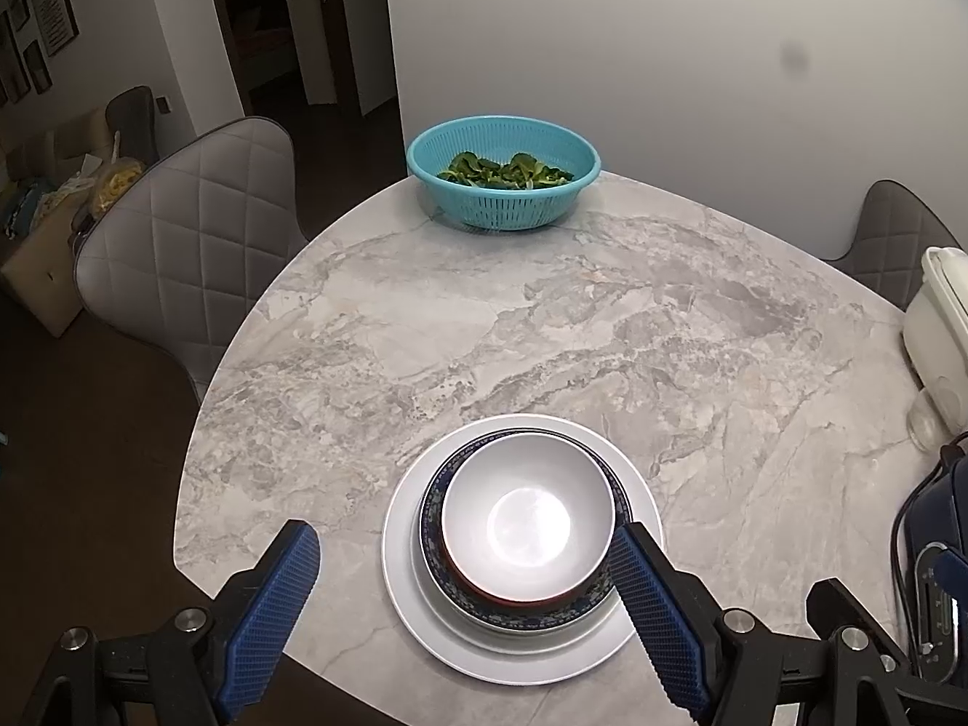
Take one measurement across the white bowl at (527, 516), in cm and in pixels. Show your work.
Actual size ≈ 11.2 cm
Edge pixels: (442, 518), (614, 518)
Size in the image = 614 - 442 = 172 px
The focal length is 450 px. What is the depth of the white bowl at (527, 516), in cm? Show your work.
Depth = focal length × actual size / size in the image = 450 × 11.2 / 172 = 29.3 cm
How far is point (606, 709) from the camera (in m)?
0.278
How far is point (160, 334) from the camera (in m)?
0.590
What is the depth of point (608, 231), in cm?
56.6
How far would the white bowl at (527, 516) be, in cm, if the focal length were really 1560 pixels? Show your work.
Depth = focal length × actual size / size in the image = 1560 × 11.2 / 172 = 101.6 cm
